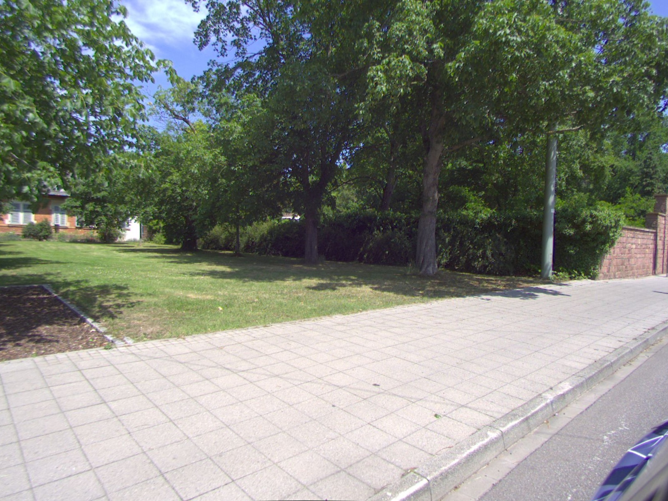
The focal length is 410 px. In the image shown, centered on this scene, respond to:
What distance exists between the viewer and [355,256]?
21.0m

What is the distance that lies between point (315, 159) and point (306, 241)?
3348 millimetres

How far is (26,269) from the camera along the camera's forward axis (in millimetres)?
11925

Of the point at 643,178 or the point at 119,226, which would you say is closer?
the point at 119,226

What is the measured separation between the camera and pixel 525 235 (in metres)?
16.4

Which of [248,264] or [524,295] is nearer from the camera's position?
[524,295]

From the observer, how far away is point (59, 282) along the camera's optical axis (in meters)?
8.99

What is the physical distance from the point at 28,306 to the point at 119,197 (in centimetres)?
2721

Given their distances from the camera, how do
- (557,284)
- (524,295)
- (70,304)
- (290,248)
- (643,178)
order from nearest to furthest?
1. (70,304)
2. (524,295)
3. (557,284)
4. (290,248)
5. (643,178)

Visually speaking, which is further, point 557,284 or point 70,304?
point 557,284

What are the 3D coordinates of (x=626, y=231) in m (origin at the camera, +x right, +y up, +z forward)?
(11.39, 0.72, 16.92)

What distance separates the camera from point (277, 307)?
24.2 ft

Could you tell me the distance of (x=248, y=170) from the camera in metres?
17.1

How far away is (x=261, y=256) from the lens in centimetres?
2243

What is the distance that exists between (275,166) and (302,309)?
7967mm

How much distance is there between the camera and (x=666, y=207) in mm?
21987

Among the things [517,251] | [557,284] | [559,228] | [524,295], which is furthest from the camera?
[517,251]

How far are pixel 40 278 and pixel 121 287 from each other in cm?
296

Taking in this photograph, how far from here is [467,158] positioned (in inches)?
1156

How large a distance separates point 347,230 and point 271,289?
12538 mm

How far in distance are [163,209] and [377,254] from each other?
12021mm

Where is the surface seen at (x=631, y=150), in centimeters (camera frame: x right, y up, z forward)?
(4169, 1360, 6096)

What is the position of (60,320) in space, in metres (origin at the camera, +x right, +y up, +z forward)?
(-4.06, -1.01, 5.92)
